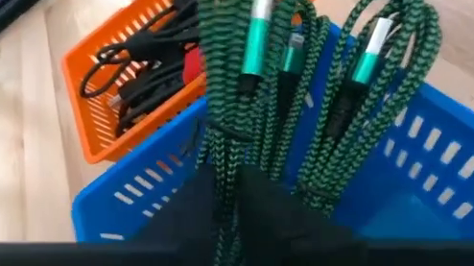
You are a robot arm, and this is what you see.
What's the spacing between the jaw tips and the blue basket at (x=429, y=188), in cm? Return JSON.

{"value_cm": 9.2}

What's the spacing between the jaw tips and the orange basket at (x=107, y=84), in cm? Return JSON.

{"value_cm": 13.3}

